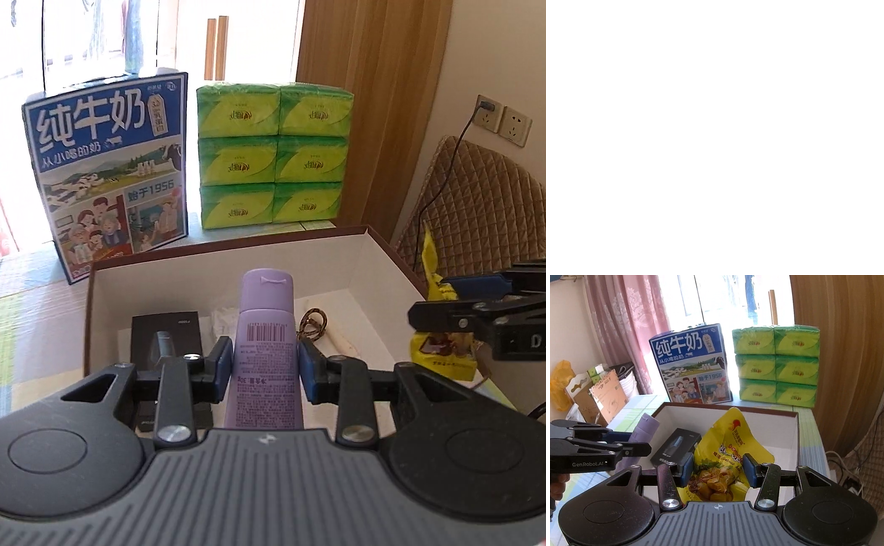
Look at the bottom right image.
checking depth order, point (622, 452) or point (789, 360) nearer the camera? point (622, 452)
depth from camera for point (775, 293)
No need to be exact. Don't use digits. sixty-three centimetres
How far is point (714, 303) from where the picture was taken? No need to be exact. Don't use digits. one hundred fifty-three centimetres
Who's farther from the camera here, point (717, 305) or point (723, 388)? point (717, 305)
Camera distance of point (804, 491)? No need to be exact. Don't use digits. six centimetres
